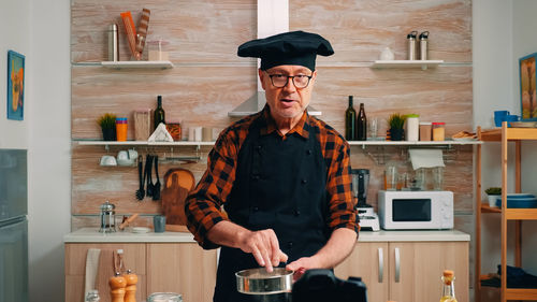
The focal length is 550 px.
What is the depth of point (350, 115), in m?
4.12
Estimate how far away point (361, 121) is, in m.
4.09
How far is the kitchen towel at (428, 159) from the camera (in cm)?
414.1
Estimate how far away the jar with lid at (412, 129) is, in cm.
403.9
